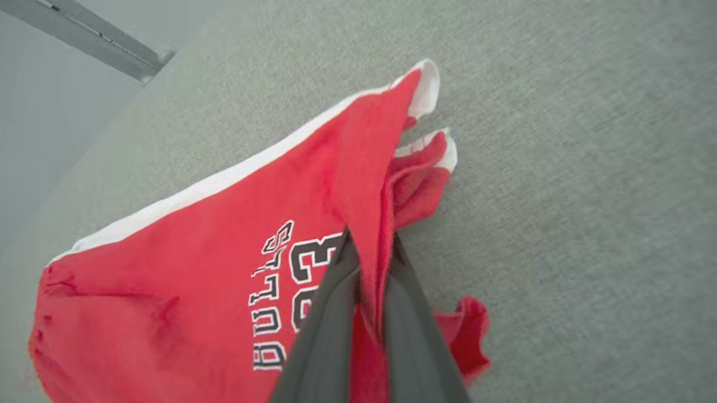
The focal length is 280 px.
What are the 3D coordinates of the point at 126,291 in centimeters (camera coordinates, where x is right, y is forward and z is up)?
(-16.3, 19.0, -6.3)

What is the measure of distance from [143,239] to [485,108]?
23.5cm

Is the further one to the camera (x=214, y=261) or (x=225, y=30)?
(x=225, y=30)

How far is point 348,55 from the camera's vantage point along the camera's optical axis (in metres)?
0.173

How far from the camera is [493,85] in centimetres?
13.4

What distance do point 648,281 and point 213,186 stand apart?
0.234 metres

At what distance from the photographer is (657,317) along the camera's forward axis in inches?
3.77

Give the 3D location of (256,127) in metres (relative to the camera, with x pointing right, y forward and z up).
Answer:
(-0.071, 0.191, 0.051)

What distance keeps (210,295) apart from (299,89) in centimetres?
14.0

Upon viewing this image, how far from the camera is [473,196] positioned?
0.127 metres

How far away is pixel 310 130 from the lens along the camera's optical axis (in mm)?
166

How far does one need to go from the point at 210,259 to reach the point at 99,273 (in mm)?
106

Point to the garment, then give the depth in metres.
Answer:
(185,269), 0.177 metres

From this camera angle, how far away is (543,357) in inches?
4.20

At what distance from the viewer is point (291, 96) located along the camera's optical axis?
185 millimetres

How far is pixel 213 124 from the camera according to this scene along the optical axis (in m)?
0.212

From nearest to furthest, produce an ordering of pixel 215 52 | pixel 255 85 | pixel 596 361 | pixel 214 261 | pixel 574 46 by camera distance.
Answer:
pixel 596 361 → pixel 574 46 → pixel 214 261 → pixel 255 85 → pixel 215 52

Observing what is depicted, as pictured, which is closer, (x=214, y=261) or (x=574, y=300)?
(x=574, y=300)
